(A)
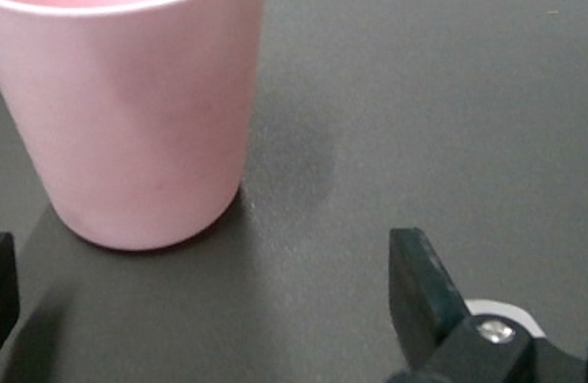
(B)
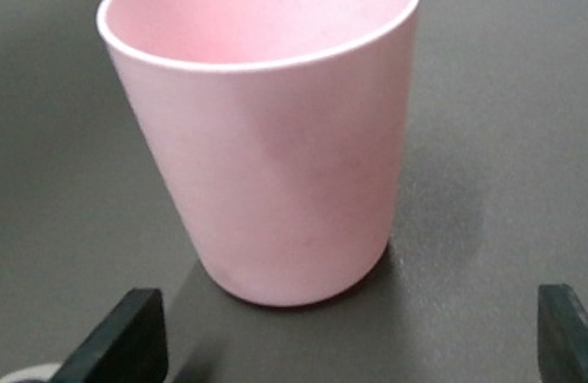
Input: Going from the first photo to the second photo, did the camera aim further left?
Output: yes
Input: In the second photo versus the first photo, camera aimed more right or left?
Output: left
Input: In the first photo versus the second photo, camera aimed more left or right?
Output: right
